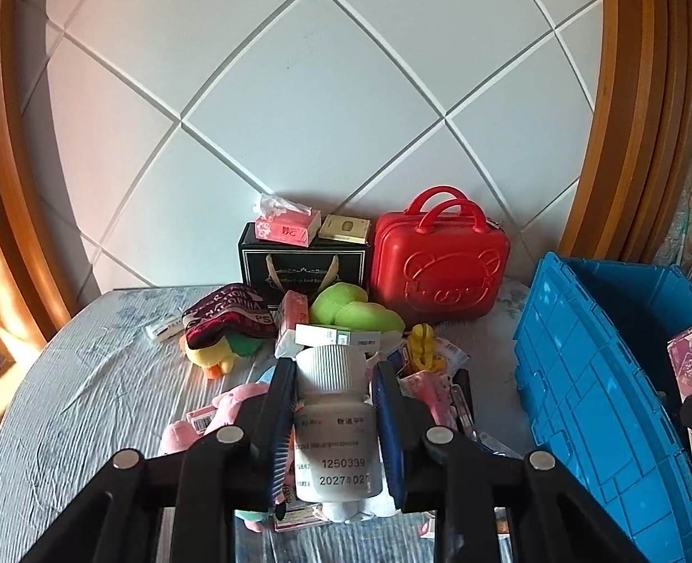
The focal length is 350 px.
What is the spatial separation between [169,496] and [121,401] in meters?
0.667

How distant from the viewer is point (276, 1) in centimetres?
52.6

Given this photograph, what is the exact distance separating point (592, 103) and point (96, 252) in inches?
58.32

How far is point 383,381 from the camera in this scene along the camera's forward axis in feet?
0.353

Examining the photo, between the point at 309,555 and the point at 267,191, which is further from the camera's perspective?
the point at 267,191

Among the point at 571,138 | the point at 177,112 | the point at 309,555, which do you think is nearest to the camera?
the point at 309,555

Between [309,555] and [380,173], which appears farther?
[380,173]

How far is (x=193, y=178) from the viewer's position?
725 millimetres

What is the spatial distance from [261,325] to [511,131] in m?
0.765

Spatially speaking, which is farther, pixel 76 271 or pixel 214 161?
pixel 76 271

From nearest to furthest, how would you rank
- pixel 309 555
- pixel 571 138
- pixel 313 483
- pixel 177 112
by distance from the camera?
pixel 313 483
pixel 309 555
pixel 177 112
pixel 571 138

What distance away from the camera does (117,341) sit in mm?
687

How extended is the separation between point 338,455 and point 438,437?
0.119 feet

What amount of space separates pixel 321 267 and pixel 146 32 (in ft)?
2.198

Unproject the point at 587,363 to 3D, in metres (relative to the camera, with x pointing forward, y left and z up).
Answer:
(0.361, -0.316, -0.106)

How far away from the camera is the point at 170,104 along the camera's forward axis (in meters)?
0.615

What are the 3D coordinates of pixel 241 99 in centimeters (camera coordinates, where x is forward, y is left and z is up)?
(64.2, 22.1, 39.1)

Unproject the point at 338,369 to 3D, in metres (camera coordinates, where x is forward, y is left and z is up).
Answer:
(0.109, 0.002, -0.028)

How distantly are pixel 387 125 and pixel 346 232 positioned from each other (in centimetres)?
26.3

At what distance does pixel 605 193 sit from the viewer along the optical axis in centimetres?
75.7

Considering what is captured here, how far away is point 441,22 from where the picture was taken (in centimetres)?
58.7

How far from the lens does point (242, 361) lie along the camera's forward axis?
26.31 inches

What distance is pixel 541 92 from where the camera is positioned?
69.4cm
